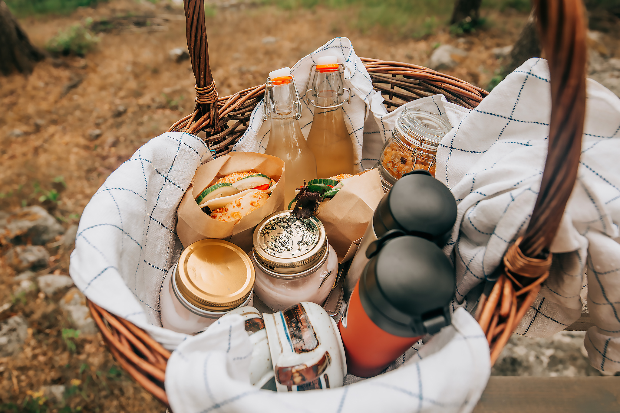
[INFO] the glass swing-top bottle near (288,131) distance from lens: 52 centimeters
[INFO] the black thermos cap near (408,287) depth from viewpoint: 28 centimeters
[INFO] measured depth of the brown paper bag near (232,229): 43 centimeters
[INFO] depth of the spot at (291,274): 39 centimeters
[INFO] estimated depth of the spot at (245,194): 44 centimeters
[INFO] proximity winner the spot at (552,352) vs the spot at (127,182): The spot at (127,182)
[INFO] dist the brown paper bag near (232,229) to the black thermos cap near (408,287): 21 centimeters
